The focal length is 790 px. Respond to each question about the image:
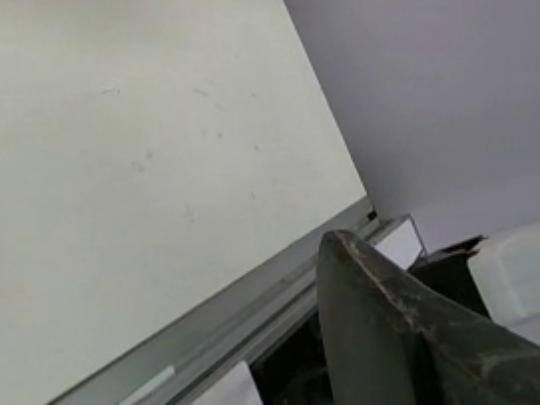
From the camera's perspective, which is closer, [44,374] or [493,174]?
[44,374]

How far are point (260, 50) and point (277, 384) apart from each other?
0.314m

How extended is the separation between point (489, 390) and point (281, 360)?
522mm

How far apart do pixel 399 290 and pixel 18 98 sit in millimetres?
380

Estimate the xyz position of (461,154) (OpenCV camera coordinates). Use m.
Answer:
(0.198, -0.051, 0.847)

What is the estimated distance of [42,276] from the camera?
16.53 inches

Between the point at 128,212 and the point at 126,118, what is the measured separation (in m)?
0.070

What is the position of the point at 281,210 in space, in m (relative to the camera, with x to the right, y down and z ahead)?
(0.009, 0.006, 0.669)

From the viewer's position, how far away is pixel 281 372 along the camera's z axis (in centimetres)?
58.5

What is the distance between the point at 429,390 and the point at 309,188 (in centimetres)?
64.1

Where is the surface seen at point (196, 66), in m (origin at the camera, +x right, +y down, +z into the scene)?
(-0.060, -0.110, 0.628)

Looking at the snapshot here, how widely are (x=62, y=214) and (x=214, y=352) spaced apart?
0.154 m

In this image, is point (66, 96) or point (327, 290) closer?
point (327, 290)

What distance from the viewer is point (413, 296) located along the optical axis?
0.109 metres

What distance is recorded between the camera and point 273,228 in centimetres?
64.9

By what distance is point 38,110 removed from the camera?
45.6 centimetres

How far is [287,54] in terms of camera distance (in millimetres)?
785

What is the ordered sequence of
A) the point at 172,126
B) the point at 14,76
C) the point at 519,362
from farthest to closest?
1. the point at 172,126
2. the point at 14,76
3. the point at 519,362

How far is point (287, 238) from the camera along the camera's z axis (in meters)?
0.664

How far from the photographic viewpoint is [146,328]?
479 millimetres

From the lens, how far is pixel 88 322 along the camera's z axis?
43.9 cm

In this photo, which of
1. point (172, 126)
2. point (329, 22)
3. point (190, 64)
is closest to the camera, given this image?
point (172, 126)
